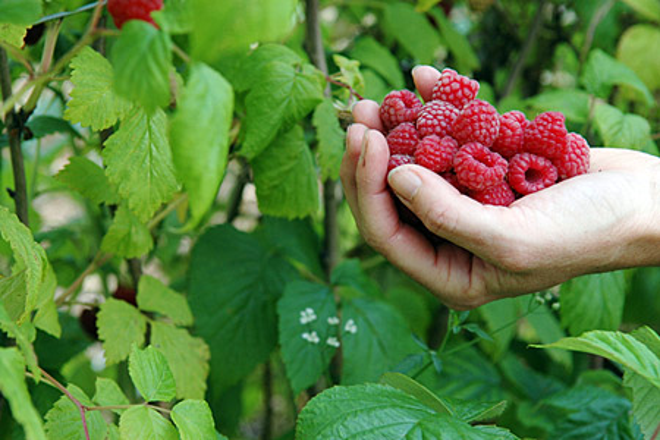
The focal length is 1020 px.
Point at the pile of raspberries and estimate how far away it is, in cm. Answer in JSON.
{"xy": [480, 143], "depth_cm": 44.0}
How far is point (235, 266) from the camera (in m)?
0.585
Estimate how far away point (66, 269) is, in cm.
56.8
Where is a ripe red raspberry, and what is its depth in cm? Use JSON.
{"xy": [478, 167], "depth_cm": 43.0}
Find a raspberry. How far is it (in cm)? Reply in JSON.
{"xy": [531, 173], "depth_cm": 46.3}
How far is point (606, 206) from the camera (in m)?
0.438
